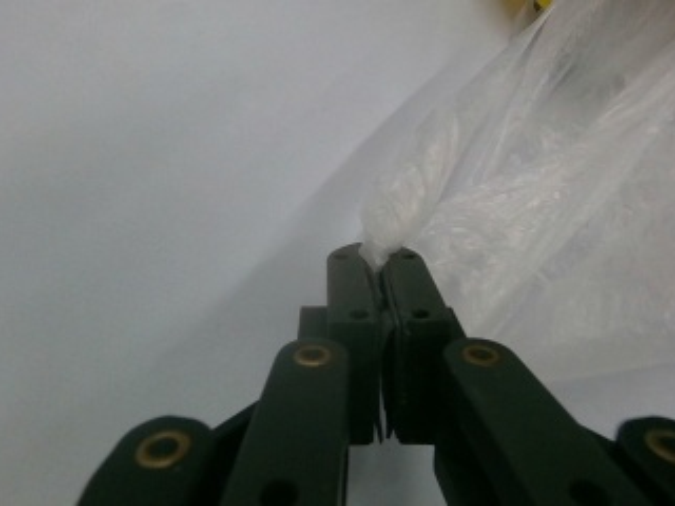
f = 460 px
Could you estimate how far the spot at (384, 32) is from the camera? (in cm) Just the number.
17.1
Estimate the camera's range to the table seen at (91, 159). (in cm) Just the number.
12.4
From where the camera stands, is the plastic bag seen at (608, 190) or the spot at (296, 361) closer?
spot at (296, 361)
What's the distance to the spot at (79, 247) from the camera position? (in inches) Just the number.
4.4
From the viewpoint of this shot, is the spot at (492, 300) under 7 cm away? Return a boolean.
False
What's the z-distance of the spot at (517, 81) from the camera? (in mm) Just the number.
174
